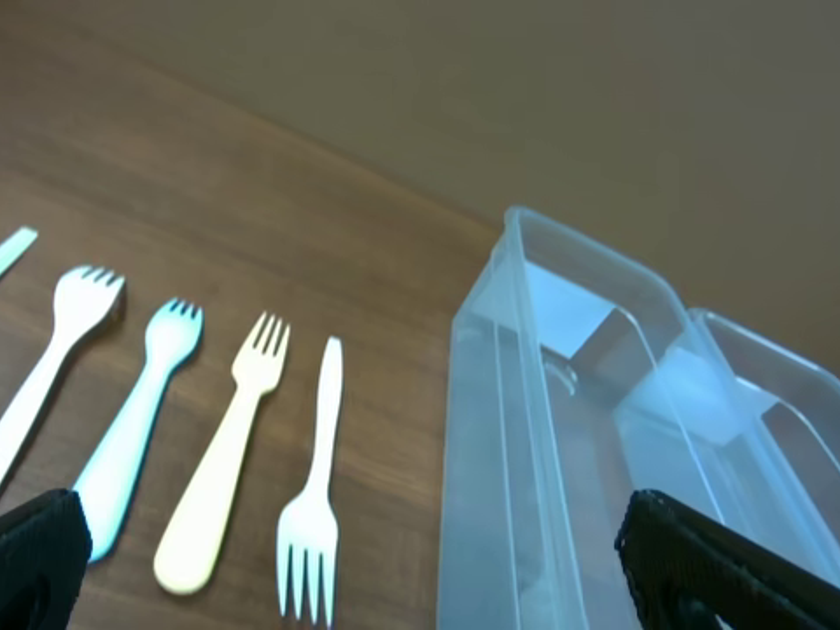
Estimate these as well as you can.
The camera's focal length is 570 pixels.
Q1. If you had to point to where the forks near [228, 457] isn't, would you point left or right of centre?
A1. Right.

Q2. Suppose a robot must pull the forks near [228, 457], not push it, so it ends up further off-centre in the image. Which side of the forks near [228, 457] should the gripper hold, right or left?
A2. Left.

